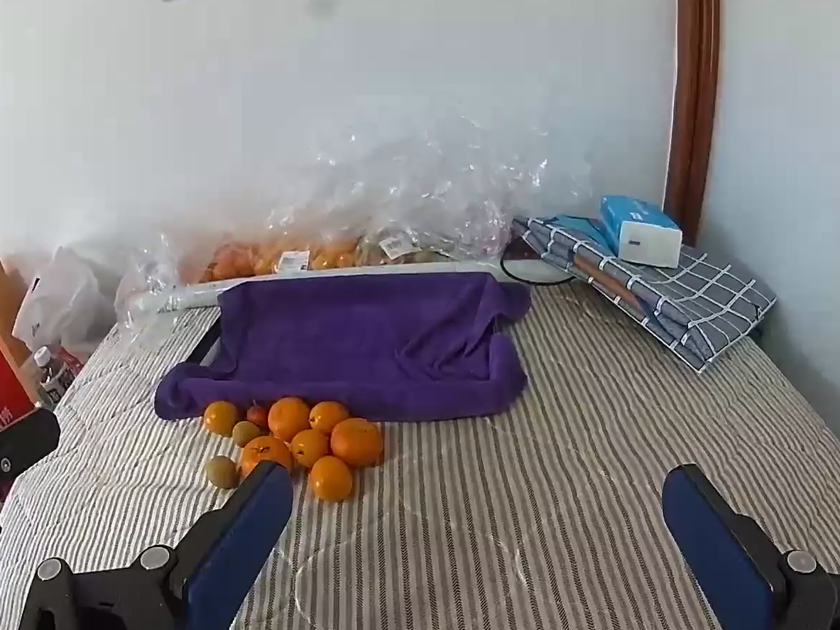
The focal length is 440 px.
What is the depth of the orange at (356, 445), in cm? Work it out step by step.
Actual size ~ 3.9 cm
Endpoints: (356, 417), (356, 467)
Size in pixels = 467 - 417 = 50 px
Distance from the camera = focal length * actual size / size in pixels = 440 * 3.9 / 50 = 34.3 cm
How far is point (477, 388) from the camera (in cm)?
36.3
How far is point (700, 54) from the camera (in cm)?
52.9
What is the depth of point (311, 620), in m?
0.226
